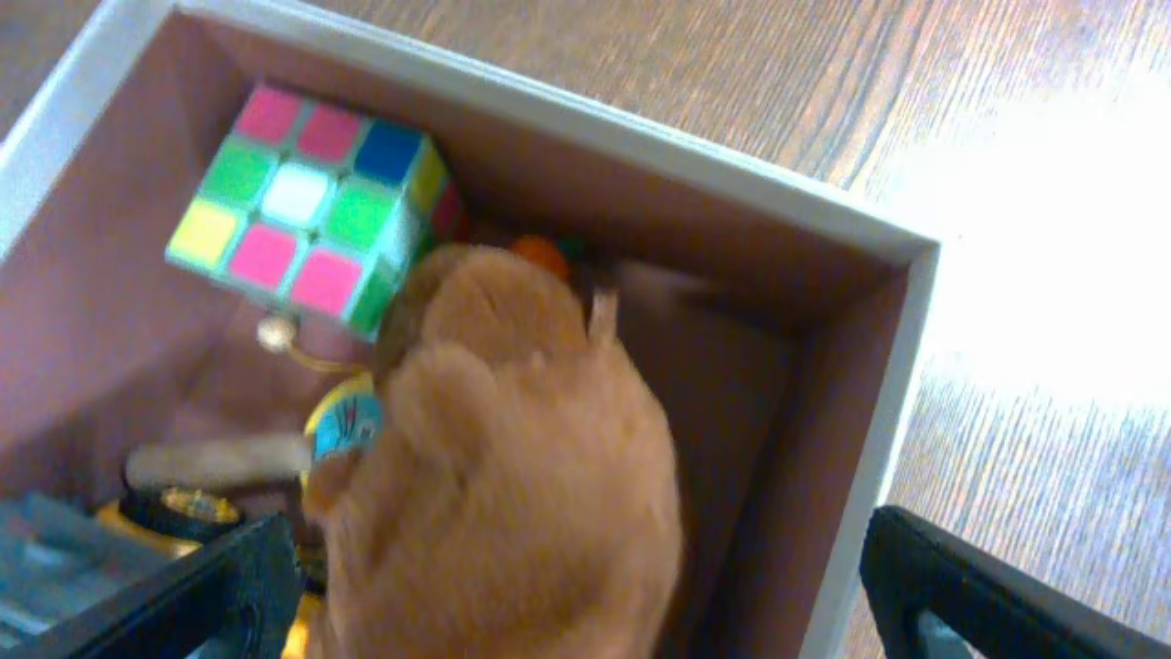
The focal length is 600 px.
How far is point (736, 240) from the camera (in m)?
0.148
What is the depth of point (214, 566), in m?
0.074
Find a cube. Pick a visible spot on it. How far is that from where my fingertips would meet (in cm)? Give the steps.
Where the fingertips would meet: at (582, 540), depth ≈ 9.5 cm
Cube: at (322, 207), depth ≈ 15.6 cm
Ahead = object depth - fingertip depth = 15.6 - 9.5 = 6.1 cm
Right of the fingertips ≈ -6.9 cm
Down from the fingertips ≈ -6.6 cm
Total distance = sqrt(ahead^2 + right^2 + down^2) = sqrt(6.1^2 + (-6.9)^2 + (-6.6)^2) = 11.3 cm
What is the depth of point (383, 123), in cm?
16.1
